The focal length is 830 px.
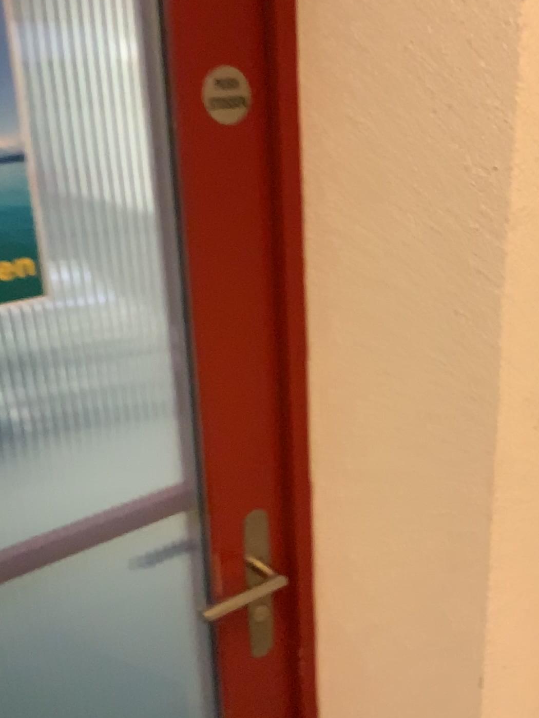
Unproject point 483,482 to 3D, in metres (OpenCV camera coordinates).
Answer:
(0.21, 0.12, 0.82)

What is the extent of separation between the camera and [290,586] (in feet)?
3.79

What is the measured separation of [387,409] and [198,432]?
9.3 inches

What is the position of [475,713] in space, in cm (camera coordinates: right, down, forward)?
(23, 40, 93)

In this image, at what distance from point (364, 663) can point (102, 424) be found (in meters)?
1.29

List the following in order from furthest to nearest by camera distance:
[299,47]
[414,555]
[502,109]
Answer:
[414,555] → [299,47] → [502,109]

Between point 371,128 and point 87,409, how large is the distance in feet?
5.14

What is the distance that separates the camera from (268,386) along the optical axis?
3.44 feet

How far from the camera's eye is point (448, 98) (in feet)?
2.44

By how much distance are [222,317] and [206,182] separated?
0.16 meters

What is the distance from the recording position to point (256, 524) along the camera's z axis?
3.64 ft

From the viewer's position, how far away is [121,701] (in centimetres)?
111

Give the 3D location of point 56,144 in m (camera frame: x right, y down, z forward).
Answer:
(-0.50, -0.50, 1.95)

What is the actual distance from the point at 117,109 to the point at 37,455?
978 millimetres

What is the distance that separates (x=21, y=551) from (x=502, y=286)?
2.05 ft

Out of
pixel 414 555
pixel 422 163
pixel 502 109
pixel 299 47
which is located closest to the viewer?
pixel 502 109

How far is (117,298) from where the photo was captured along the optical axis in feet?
6.79

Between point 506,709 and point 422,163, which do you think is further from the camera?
point 506,709

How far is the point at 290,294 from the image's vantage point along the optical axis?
3.33 feet

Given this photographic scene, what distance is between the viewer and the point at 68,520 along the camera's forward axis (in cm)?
234

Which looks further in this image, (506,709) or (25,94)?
(506,709)

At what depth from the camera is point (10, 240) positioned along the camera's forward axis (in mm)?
823

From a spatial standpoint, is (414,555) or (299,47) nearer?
(299,47)
